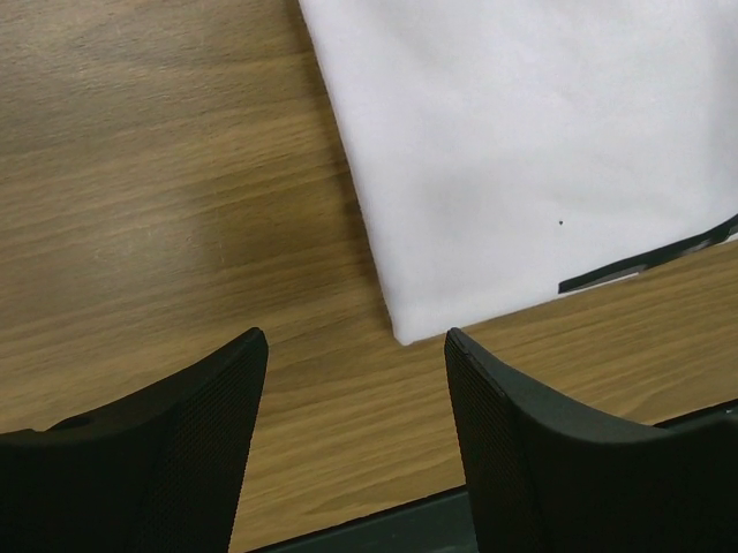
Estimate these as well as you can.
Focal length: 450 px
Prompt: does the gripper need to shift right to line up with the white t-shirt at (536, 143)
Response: yes

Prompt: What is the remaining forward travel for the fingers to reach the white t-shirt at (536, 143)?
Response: 64mm

